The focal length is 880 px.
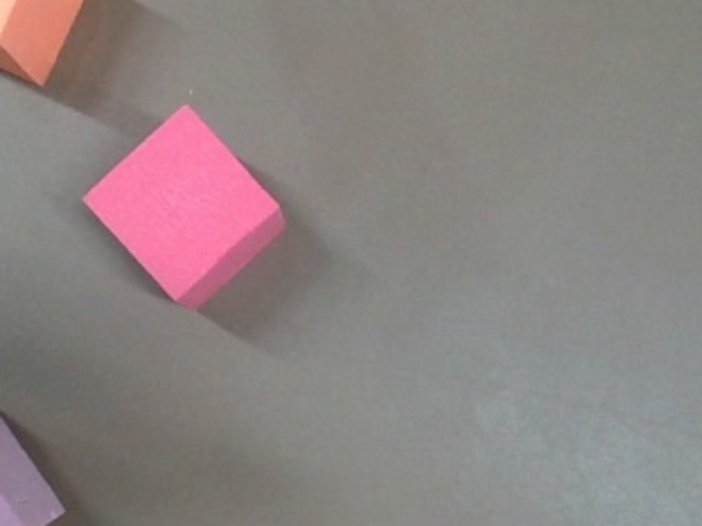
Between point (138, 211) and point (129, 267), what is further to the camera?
point (129, 267)

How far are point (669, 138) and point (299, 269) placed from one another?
19.6cm

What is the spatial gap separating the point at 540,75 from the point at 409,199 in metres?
0.09

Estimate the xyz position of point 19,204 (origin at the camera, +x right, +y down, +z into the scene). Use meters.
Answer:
(-0.162, -0.028, 0.427)

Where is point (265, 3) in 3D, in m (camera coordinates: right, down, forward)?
(-0.043, -0.127, 0.445)

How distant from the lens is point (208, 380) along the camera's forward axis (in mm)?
421

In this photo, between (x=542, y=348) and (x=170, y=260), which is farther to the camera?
(x=542, y=348)

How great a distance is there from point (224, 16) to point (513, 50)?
5.66 inches

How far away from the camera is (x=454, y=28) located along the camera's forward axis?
44.7 cm

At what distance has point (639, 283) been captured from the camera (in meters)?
0.44

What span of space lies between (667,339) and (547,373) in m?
0.06

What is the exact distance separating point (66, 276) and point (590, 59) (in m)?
0.28

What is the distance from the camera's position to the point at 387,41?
1.460ft

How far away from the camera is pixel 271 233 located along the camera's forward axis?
1.355 ft

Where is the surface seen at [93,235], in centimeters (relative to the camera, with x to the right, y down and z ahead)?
(-12.5, -1.3, 42.7)

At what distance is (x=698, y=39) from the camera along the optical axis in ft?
1.49

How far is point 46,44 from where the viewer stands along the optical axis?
419 millimetres

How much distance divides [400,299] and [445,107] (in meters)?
0.10

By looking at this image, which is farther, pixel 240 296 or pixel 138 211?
pixel 240 296

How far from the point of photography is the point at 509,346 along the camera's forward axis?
1.408 ft

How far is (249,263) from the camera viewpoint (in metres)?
0.43
